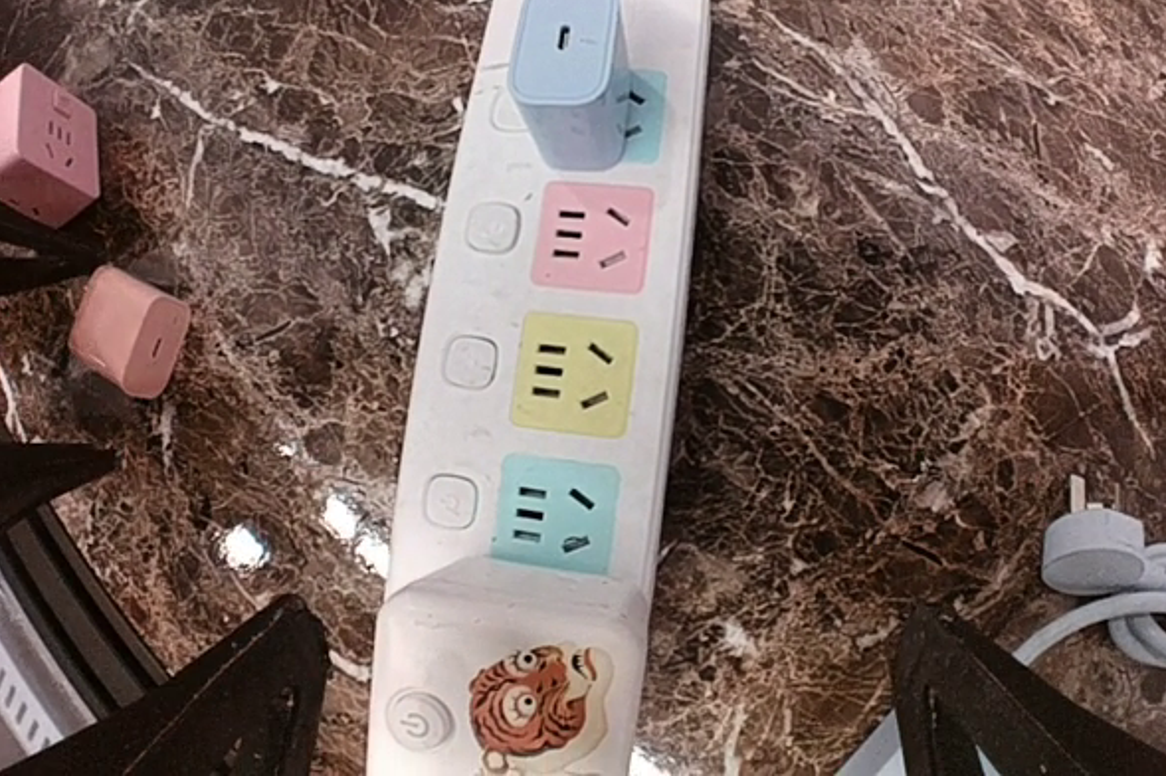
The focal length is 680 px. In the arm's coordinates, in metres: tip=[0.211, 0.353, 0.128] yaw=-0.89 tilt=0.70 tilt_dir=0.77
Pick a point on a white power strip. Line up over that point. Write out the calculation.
White power strip: at (537, 444)
Where the gripper would land: (628, 592)
Offset right in the picture ≈ -0.028 m
Offset up in the picture ≈ 0.035 m
Picture right, in the arm's axes = (cos(yaw), sin(yaw)) = (cos(-0.89), sin(-0.89)) = (0.629, -0.777)
Picture up, in the arm's axes = (-sin(yaw), cos(yaw)) = (0.777, 0.629)
Move = offset right × picture right + offset up × picture up = -0.028 × (0.629, -0.777) + 0.035 × (0.777, 0.629) = (0.010, 0.044) m
Goal = tip + move = (0.211, 0.353) + (0.010, 0.044) = (0.221, 0.397) m
Length of the move = √(0.010² + 0.044²) = 0.045 m
Lined up to begin with (within 0.02 m)? 0.045 ≥ 0.02, so no
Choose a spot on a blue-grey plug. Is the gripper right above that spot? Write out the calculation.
Blue-grey plug: at (569, 68)
Where the gripper would land: (628, 592)
Offset right in the picture ≈ -0.015 m
Offset up in the picture ≈ 0.129 m
Picture right, in the arm's axes = (cos(yaw), sin(yaw)) = (cos(-0.89), sin(-0.89)) = (0.629, -0.777)
Picture up, in the arm's axes = (-sin(yaw), cos(yaw)) = (0.777, 0.629)
Move = offset right × picture right + offset up × picture up = -0.015 × (0.629, -0.777) + 0.129 × (0.777, 0.629) = (0.091, 0.093) m
Goal = tip + move = (0.211, 0.353) + (0.091, 0.093) = (0.302, 0.446) m
Length of the move = √(0.091² + 0.093²) = 0.130 m
Lined up (within 0.02 m)? 0.130 ≥ 0.02, so no
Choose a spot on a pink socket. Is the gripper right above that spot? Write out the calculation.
Pink socket: at (594, 226)
Where the gripper would land: (628, 592)
Offset right in the picture ≈ -0.011 m
Offset up in the picture ≈ 0.100 m
Picture right, in the arm's axes = (cos(yaw), sin(yaw)) = (cos(-0.89), sin(-0.89)) = (0.629, -0.777)
Picture up, in the arm's axes = (-sin(yaw), cos(yaw)) = (0.777, 0.629)
Move = offset right × picture right + offset up × picture up = -0.011 × (0.629, -0.777) + 0.100 × (0.777, 0.629) = (0.071, 0.071) m
Goal = tip + move = (0.211, 0.353) + (0.071, 0.071) = (0.282, 0.424) m
Length of the move = √(0.071² + 0.071²) = 0.100 m
Lined up (within 0.02 m)? 0.100 ≥ 0.02, so no
